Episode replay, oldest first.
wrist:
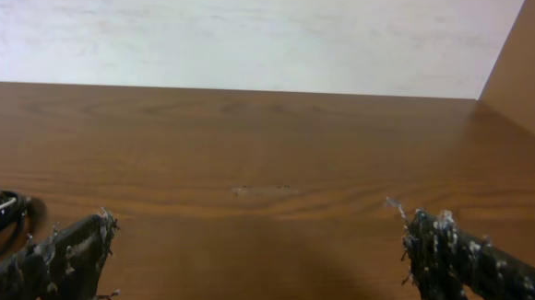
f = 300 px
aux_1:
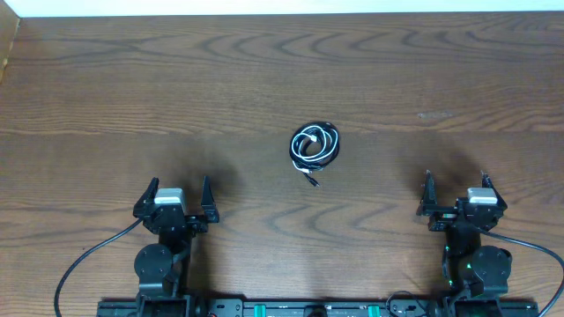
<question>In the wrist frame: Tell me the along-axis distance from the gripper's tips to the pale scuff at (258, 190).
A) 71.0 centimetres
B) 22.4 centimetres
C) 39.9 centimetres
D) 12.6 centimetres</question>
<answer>B</answer>
